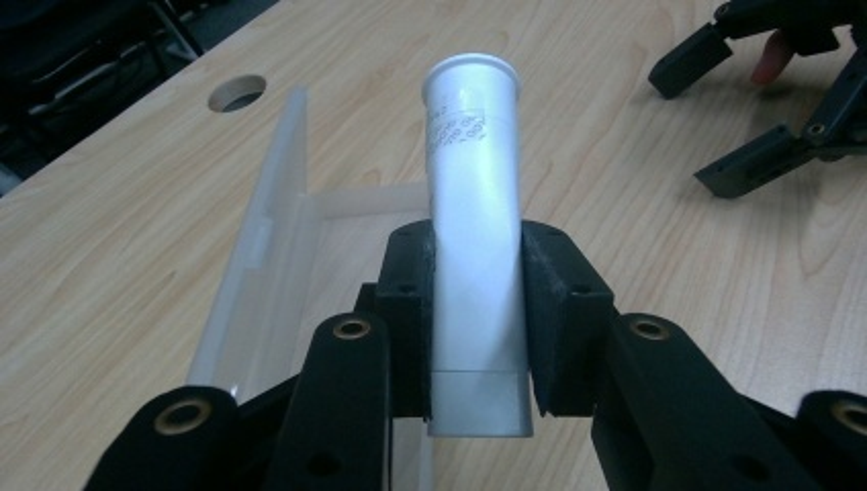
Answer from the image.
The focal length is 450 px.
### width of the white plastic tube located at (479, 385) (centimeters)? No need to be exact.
2 cm

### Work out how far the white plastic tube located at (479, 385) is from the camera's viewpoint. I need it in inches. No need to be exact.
3 in

